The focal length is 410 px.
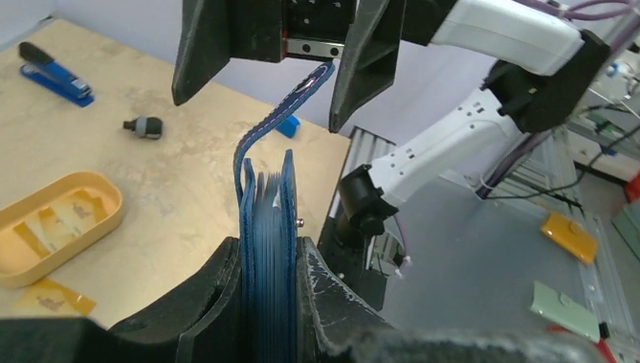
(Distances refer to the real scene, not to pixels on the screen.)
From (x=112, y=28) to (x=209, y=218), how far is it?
54.4 cm

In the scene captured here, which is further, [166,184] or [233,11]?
[166,184]

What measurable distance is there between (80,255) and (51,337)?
2.015ft

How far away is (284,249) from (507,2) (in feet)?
1.275

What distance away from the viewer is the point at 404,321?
64.4cm

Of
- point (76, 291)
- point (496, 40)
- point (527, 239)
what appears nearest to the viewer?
point (496, 40)

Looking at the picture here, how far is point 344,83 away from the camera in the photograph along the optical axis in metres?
0.214

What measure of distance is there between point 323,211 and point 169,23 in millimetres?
514

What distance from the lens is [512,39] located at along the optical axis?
41.8 cm

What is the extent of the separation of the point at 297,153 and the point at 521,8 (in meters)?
0.493

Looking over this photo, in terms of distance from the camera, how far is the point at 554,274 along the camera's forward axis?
81.6cm

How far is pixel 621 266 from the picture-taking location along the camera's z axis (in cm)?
225.7

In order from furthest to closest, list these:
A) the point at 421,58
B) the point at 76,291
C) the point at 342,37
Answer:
the point at 421,58 > the point at 76,291 > the point at 342,37

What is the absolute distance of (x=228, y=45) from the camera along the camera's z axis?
28.3 cm

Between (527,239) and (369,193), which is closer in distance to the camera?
(369,193)

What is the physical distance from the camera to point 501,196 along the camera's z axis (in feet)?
2.964

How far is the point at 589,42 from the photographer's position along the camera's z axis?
44.1 cm

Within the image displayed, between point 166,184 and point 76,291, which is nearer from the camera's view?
point 76,291

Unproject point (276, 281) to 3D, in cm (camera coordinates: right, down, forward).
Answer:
(-1.2, 2.7, 11.1)

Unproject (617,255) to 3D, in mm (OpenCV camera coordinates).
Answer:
(1605, 397, 2315)

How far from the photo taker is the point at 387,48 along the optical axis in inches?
9.82

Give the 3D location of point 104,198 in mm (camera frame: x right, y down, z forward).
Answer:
(-330, 26, 607)

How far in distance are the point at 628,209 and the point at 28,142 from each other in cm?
290.1
